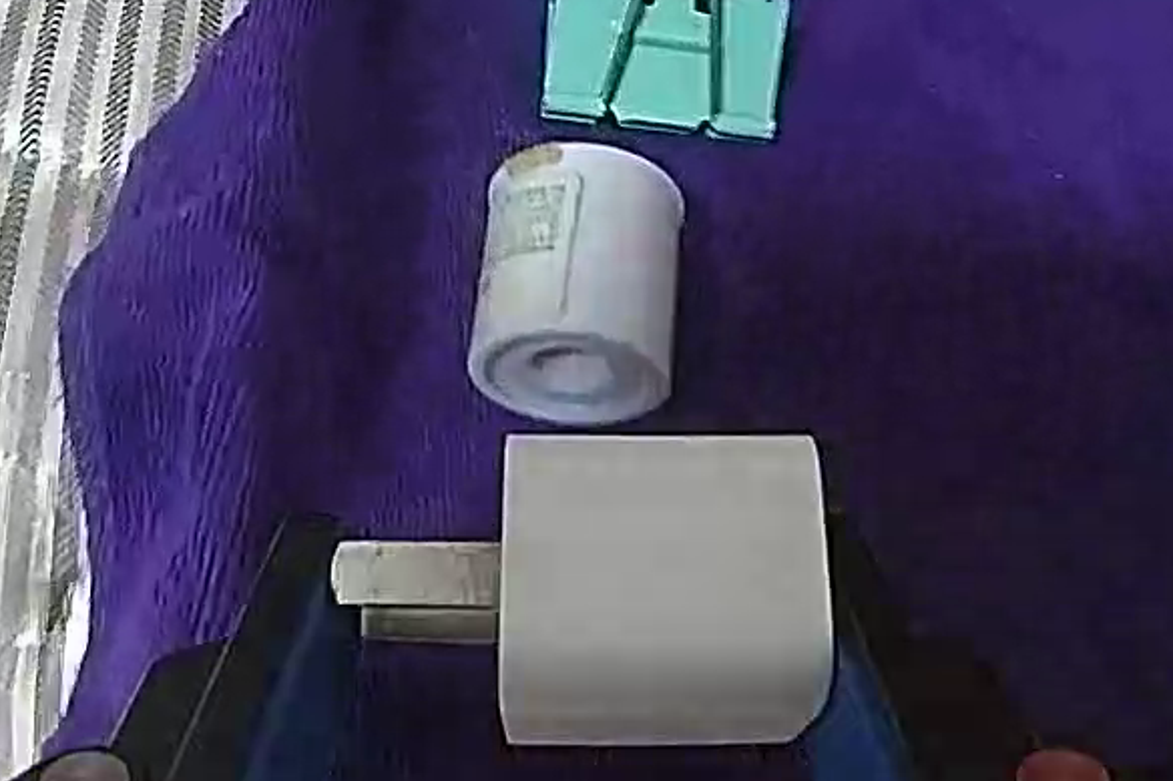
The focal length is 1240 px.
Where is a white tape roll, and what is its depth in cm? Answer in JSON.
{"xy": [581, 290], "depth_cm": 16.5}
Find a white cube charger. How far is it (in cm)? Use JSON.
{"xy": [661, 591], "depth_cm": 9.8}
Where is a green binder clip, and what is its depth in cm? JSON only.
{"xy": [665, 39], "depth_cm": 21.2}
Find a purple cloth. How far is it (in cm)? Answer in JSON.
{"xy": [1093, 286], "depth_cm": 21.3}
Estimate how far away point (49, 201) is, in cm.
19.9
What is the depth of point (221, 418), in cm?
14.0
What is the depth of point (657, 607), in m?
0.097
